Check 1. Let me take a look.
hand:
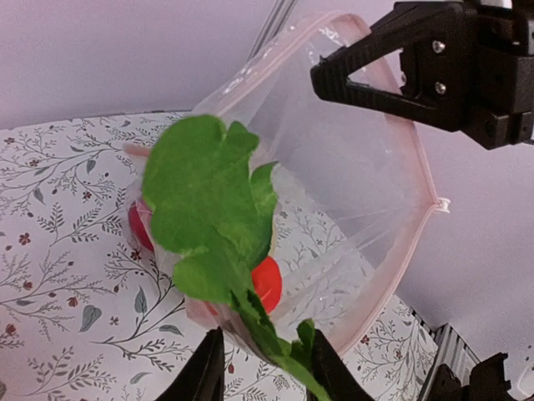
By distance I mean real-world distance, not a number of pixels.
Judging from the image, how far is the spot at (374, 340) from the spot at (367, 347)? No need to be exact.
2cm.
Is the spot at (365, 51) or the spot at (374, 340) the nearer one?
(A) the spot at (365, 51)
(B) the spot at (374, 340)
A
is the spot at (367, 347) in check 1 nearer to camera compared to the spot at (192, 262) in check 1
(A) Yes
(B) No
B
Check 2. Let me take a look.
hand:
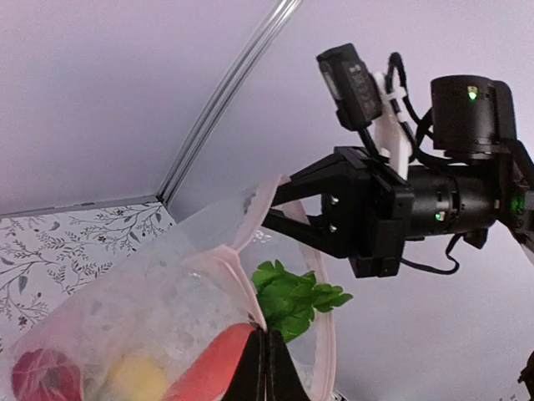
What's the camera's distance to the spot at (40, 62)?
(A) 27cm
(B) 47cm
A
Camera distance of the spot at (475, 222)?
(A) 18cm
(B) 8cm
A
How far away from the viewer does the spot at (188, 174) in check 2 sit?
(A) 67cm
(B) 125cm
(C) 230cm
A
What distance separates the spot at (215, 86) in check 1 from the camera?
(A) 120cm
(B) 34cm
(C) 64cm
C
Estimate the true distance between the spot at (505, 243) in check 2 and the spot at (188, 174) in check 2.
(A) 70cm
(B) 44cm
A
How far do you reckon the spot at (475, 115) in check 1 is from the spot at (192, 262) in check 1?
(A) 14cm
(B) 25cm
A
